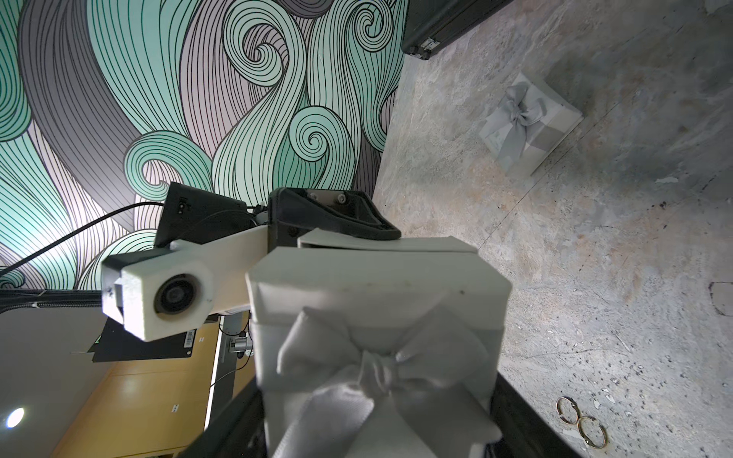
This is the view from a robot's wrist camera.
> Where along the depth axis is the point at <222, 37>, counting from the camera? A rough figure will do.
57 centimeters
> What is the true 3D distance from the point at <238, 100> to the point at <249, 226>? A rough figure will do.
53 centimeters
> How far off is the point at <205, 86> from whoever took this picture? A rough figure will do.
59 centimeters
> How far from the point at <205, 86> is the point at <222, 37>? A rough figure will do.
11 centimeters
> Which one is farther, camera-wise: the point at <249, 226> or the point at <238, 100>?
the point at <238, 100>
